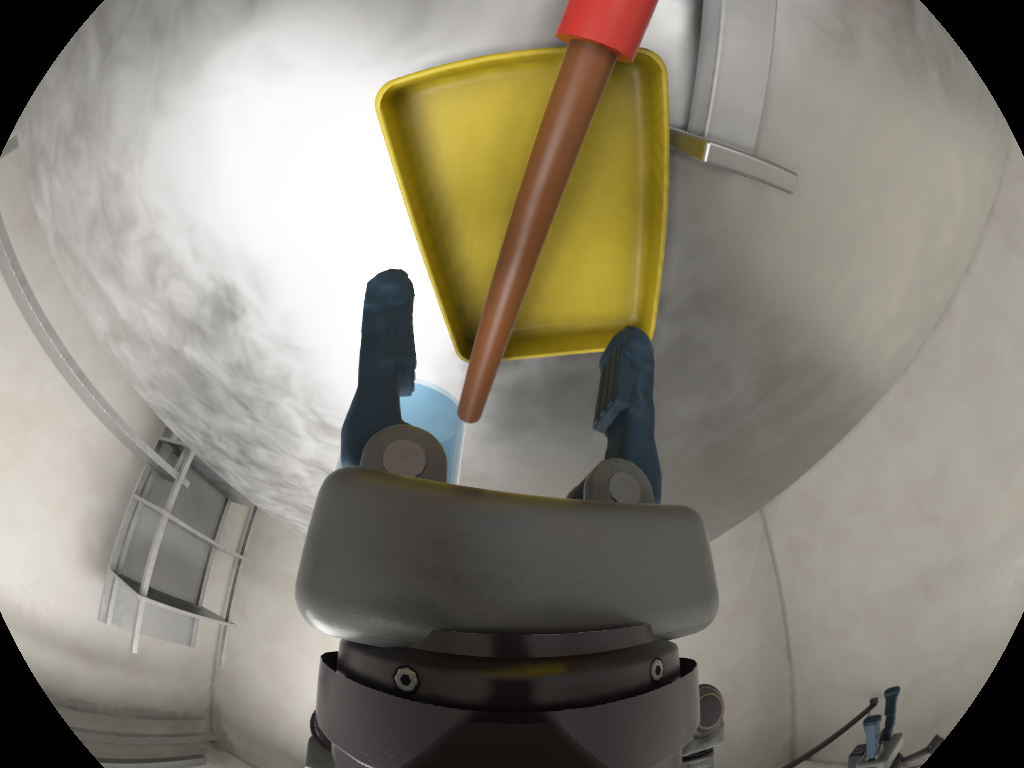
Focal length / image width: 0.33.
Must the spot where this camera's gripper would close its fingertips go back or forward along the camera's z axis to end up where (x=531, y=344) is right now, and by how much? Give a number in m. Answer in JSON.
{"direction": "forward", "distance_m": 0.070}

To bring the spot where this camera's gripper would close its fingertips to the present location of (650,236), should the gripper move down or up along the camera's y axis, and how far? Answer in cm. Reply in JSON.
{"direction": "up", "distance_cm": 4.7}

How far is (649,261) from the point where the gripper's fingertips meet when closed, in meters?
0.083

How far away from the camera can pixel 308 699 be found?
1.683 m

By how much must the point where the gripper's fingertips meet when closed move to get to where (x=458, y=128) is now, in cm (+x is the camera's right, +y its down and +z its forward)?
(-2.4, -8.4, -0.8)

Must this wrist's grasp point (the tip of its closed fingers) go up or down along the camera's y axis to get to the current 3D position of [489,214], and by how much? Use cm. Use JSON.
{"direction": "up", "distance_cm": 5.5}

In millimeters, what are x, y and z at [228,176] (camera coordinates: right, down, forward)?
(-156, -114, 113)

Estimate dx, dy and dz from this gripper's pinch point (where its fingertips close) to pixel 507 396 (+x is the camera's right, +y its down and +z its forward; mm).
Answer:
(-4, 33, 125)

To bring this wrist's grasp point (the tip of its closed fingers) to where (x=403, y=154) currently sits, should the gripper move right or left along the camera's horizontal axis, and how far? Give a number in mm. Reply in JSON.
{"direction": "left", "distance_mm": 46}

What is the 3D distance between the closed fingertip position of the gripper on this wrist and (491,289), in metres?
0.026

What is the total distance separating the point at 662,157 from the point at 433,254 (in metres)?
0.111

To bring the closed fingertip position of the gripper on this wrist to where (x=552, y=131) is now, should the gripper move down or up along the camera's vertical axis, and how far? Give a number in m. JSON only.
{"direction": "up", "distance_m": 0.056}

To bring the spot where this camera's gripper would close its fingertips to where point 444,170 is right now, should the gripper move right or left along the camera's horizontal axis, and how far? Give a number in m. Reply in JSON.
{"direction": "left", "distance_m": 0.031}

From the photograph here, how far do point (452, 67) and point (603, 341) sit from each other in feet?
0.503

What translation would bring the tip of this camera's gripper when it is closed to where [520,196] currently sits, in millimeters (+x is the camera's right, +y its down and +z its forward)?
(2, -43, -14)

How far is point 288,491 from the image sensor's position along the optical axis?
0.434 metres

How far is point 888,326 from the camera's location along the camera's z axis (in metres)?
0.167

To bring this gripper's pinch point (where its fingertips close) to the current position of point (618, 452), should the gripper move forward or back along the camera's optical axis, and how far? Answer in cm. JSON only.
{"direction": "back", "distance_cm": 3.4}

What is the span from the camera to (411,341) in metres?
0.088

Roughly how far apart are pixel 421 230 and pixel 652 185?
105 millimetres
